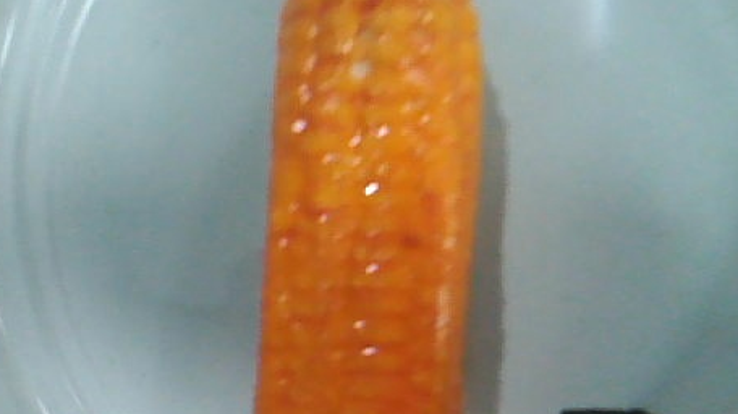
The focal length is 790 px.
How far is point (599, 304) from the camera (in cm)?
15.8
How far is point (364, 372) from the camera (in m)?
0.13
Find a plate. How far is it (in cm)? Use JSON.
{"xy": [65, 183], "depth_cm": 19.0}
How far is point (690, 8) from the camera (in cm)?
14.8
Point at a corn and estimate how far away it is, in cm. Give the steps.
Pixel: (364, 295)
Edge pixels: (265, 273), (469, 286)
Size in pixels = √((469 - 265)² + (286 - 273)²) = 204 px
Real size ≈ 3.6 cm
Depth = focal length · real size / size in pixels = 790 · 3.6 / 204 = 13.9 cm
